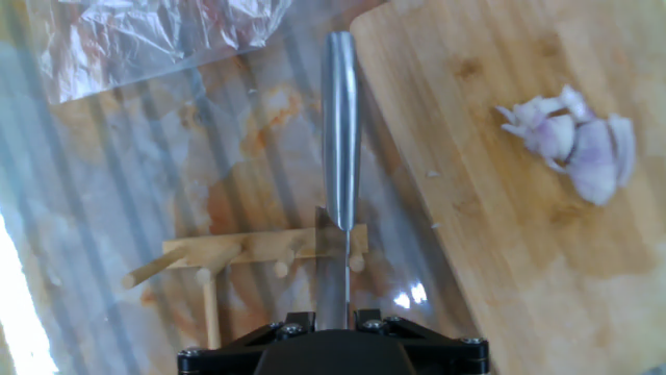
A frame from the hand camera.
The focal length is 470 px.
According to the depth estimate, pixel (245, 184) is 37.2 cm from the camera.
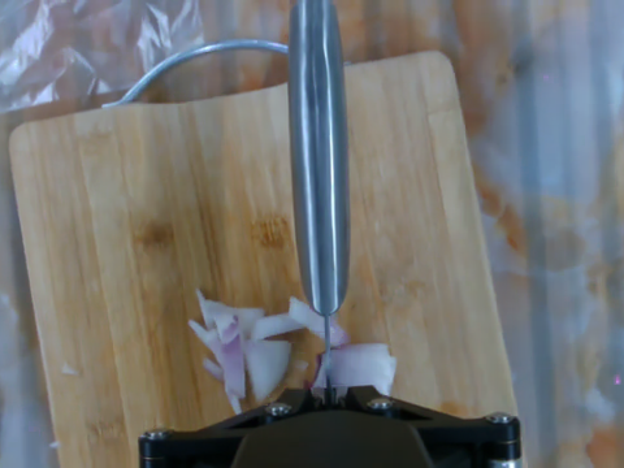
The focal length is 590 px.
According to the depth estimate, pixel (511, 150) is 31.4 cm from the camera.
